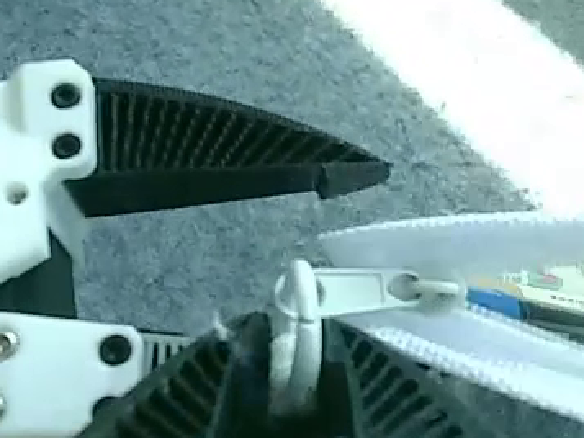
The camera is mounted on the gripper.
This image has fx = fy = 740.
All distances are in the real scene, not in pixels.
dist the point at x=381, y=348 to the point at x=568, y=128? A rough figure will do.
27 centimetres

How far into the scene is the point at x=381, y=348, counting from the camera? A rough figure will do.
12 centimetres

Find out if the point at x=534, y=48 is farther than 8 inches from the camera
yes

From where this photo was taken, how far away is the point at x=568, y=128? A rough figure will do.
35 centimetres

